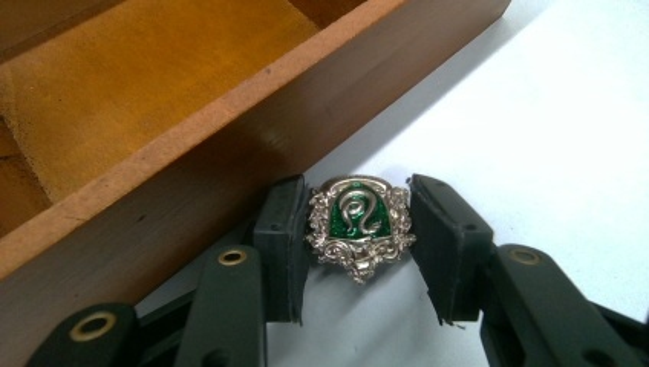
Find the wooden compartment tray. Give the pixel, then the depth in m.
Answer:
(230, 144), 0.073 m

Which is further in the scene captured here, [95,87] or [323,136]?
[95,87]

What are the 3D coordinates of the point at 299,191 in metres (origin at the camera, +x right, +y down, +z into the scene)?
(-0.006, 0.002, 0.085)

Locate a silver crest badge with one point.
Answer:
(360, 227)

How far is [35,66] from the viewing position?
0.437ft

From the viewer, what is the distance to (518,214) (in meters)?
0.112

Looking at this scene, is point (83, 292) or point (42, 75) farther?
point (42, 75)

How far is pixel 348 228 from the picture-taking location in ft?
0.280

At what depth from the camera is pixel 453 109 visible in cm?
12.9

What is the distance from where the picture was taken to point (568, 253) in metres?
0.107

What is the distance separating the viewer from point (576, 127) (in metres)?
0.126

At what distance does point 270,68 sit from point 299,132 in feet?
0.076

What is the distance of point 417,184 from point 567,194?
0.065 meters

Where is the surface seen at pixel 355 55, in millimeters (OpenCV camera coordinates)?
(8, -32, 82)

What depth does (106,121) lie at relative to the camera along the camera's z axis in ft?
0.404

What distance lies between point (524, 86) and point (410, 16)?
0.075 metres

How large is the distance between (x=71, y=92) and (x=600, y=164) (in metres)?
0.202

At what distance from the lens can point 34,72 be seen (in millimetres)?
132

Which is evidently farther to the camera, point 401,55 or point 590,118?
point 590,118
